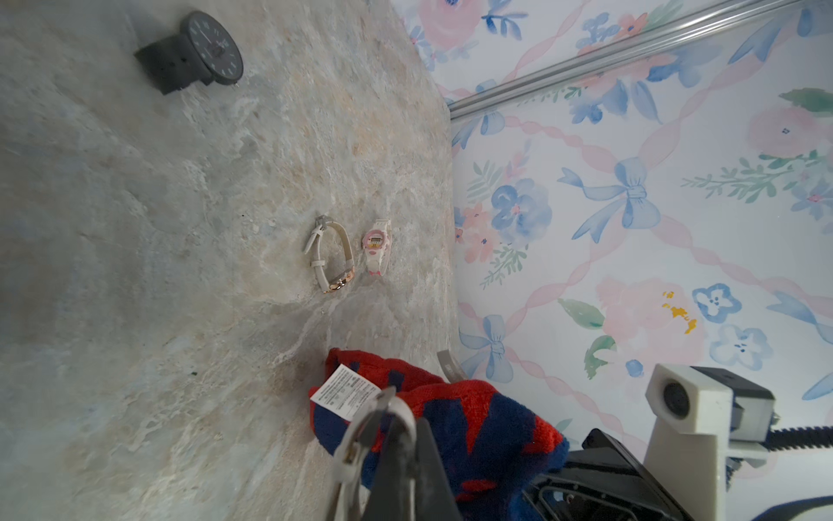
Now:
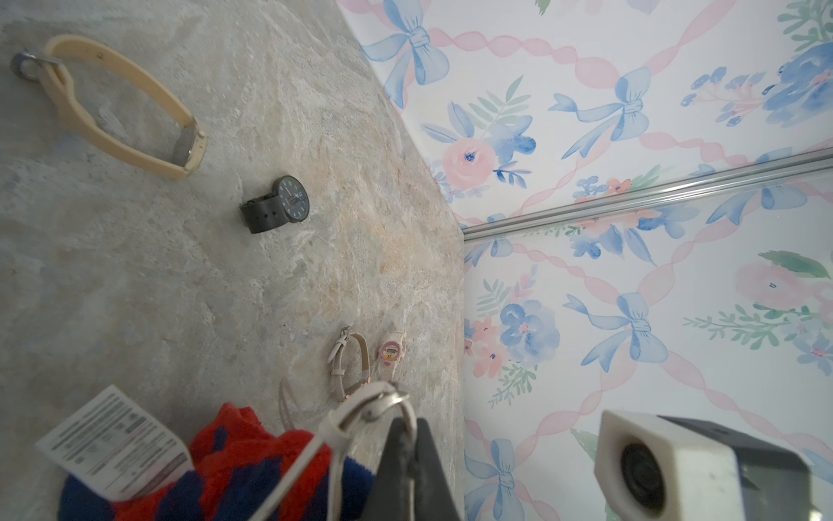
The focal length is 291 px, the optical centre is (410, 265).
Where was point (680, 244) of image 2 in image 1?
[693, 94]
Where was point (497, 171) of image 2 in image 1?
[487, 17]
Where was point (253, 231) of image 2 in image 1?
[164, 91]
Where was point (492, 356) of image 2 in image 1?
[484, 241]
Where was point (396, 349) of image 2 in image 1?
[380, 237]
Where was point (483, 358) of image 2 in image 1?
[474, 245]
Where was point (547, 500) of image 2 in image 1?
[533, 359]
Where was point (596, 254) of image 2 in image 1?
[597, 118]
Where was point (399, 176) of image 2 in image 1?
[363, 30]
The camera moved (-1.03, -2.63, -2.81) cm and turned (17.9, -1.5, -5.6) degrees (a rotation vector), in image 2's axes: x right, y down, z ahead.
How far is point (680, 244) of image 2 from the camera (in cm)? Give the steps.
In image 1: (693, 94)
Lens distortion: small, but non-square pixels can throw off triangulation
Depth by eye ≈ 62.3 cm
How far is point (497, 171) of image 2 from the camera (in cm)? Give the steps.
In image 1: (487, 17)
Lens distortion: small, but non-square pixels can throw off triangulation
Depth by eye ≈ 65.8 cm
